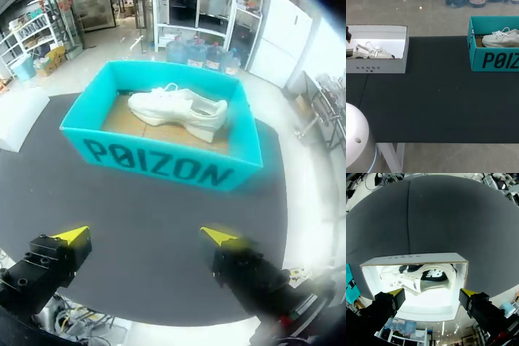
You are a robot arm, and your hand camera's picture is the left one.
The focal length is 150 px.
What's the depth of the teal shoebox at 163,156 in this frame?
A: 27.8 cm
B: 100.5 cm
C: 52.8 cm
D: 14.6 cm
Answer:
A
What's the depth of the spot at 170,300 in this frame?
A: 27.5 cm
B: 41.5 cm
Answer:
A
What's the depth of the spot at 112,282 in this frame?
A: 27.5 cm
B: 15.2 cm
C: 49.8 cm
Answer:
A
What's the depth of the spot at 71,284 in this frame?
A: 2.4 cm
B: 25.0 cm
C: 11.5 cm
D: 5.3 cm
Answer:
B
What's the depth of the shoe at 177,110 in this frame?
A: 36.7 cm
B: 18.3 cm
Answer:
A
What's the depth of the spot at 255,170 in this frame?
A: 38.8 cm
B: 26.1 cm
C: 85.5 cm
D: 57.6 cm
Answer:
B
